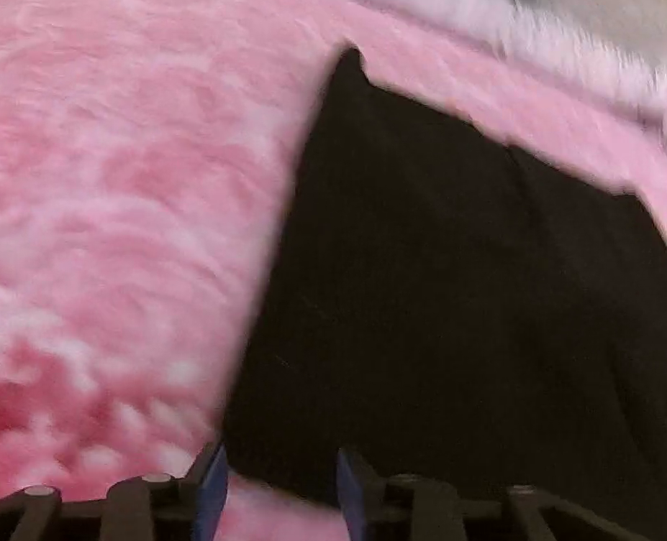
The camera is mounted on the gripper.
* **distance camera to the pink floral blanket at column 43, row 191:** 26.8cm
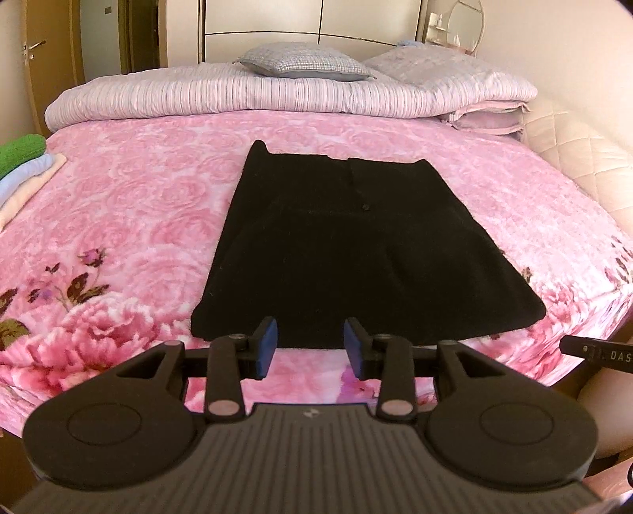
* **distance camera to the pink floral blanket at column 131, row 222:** 40.9cm
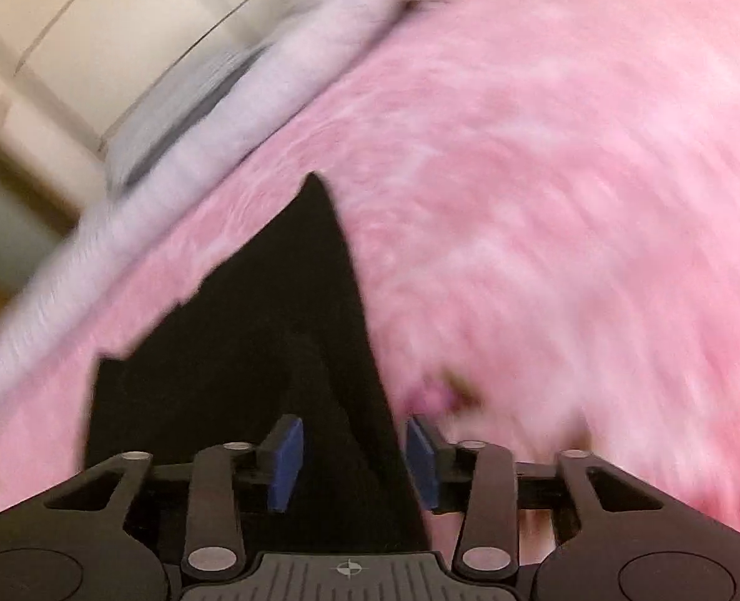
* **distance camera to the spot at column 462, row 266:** 28.0cm
